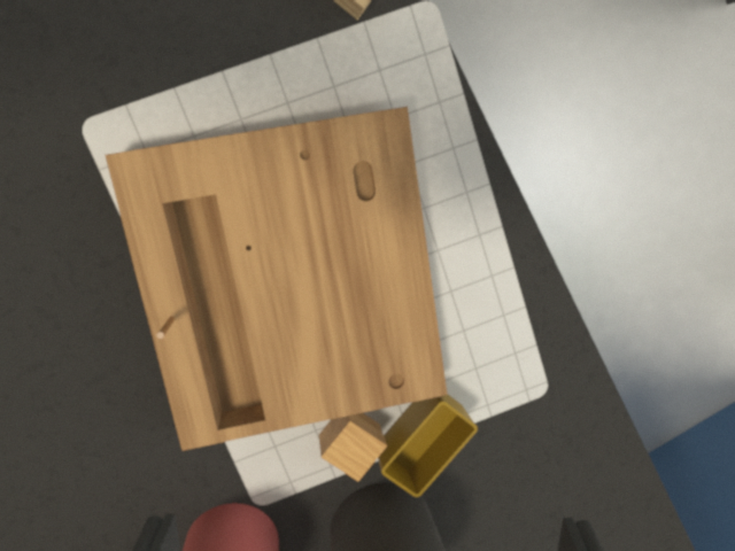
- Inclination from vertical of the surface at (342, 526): 0 deg
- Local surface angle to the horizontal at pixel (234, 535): 90 deg
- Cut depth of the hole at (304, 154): 0.005m
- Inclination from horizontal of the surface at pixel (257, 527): 89 deg
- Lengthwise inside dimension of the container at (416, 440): 0.070m
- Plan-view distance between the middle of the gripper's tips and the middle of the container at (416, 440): 0.163m
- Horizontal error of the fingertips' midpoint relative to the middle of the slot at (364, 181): 0.075m
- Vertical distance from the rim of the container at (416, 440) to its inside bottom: 0.035m
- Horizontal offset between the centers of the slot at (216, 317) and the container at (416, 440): 0.191m
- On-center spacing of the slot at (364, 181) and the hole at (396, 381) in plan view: 0.149m
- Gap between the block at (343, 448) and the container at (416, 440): 0.008m
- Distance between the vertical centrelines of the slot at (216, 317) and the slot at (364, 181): 0.139m
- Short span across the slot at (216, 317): 0.035m
